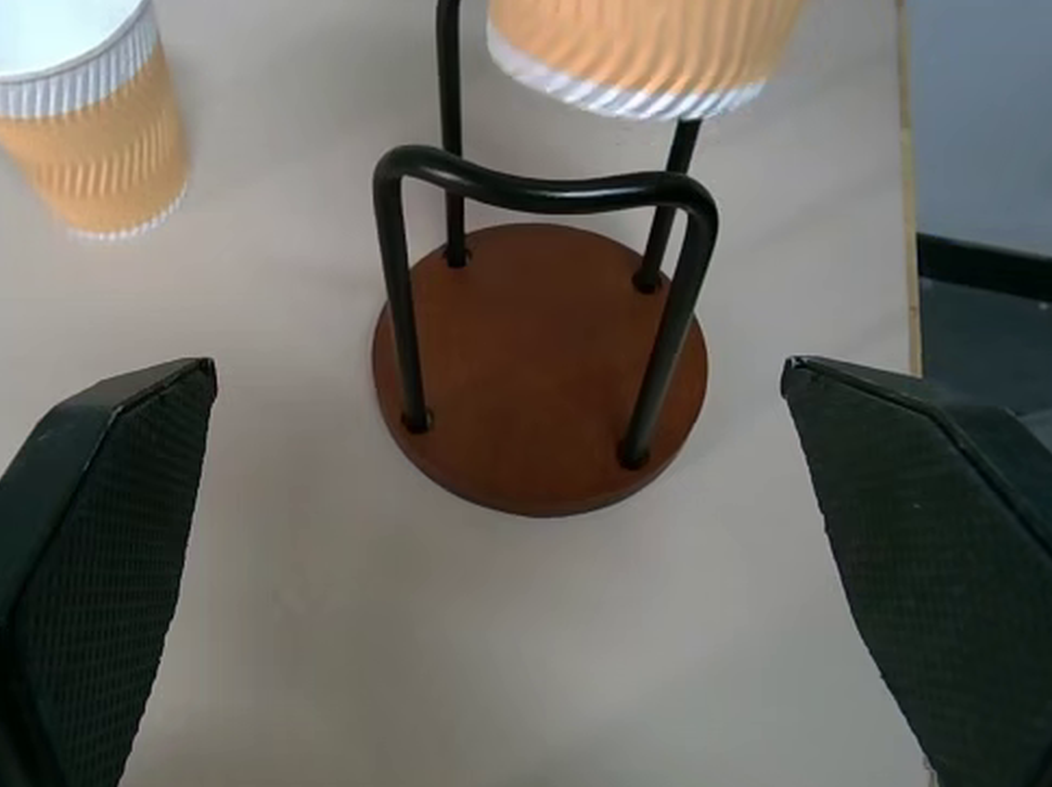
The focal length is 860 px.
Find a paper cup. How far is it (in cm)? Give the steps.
Pixel: (40, 27)
Opposite edges: (0, 142), (153, 15)
Apparent span = sqrt((153 - 0)**2 + (142 - 15)**2) = 199 px
Real span ~ 6.4 cm
Distance = focal length * real span / apparent span = 860 * 6.4 / 199 = 27.7 cm
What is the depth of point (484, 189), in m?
0.17
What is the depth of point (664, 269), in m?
0.29
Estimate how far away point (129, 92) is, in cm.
26.7
